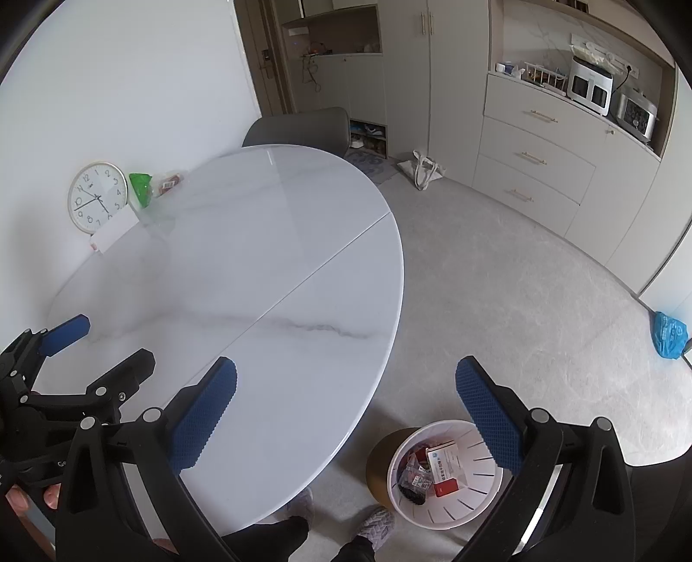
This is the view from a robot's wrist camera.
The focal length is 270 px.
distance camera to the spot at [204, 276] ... 0.51m.
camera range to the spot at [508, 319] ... 1.15m.
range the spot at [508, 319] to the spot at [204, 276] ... 1.30m.
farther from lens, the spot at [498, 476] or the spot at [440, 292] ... The spot at [440, 292].
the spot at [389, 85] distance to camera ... 1.58m.
